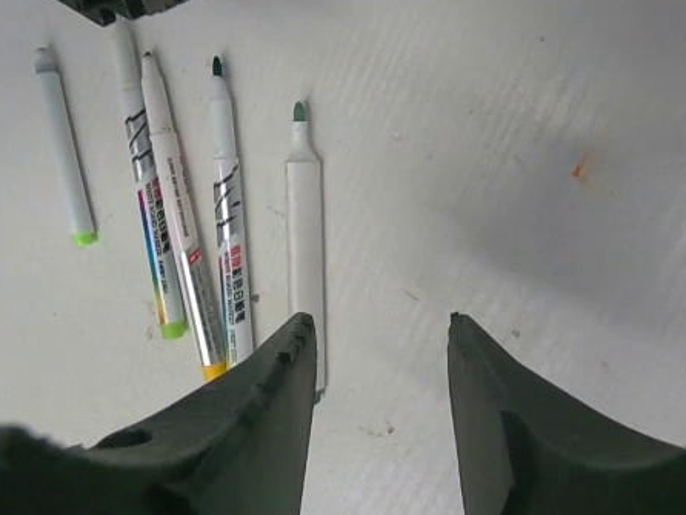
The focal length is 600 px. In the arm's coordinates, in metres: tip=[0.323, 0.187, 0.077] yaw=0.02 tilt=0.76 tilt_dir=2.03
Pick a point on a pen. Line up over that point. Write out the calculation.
Pen: pixel (189, 254)
Spot straight below the gripper: (449, 273)
Offset right in the picture ≈ -0.102 m
Offset up in the picture ≈ 0.000 m
Picture right, in the arm's axes = (cos(yaw), sin(yaw)) = (cos(0.02), sin(0.02)) = (1.000, 0.020)
Picture up, in the arm's axes = (-sin(yaw), cos(yaw)) = (-0.020, 1.000)
Move = offset right · picture right + offset up · picture up = -0.102 · (1.000, 0.020) + 0.000 · (-0.020, 1.000) = (-0.102, -0.002) m
New position = tip + move = (0.323, 0.187) + (-0.102, -0.002) = (0.221, 0.185) m
Length of the move = √((-0.102)² + (-0.002)²) = 0.102 m
Lined up before the move (within 0.02 m)? 0.102 ≥ 0.02, so no
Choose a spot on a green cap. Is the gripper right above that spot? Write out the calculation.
Green cap: pixel (173, 331)
Spot straight below the gripper: (449, 273)
Offset right in the picture ≈ -0.114 m
Offset up in the picture ≈ -0.033 m
Picture right, in the arm's axes = (cos(yaw), sin(yaw)) = (cos(0.02), sin(0.02)) = (1.000, 0.020)
Picture up, in the arm's axes = (-sin(yaw), cos(yaw)) = (-0.020, 1.000)
Move = offset right · picture right + offset up · picture up = -0.114 · (1.000, 0.020) + (-0.033) · (-0.020, 1.000) = (-0.113, -0.035) m
New position = tip + move = (0.323, 0.187) + (-0.113, -0.035) = (0.210, 0.152) m
Length of the move = √((-0.113)² + (-0.035)²) = 0.118 m
Lined up (within 0.02 m)? 0.118 ≥ 0.02, so no
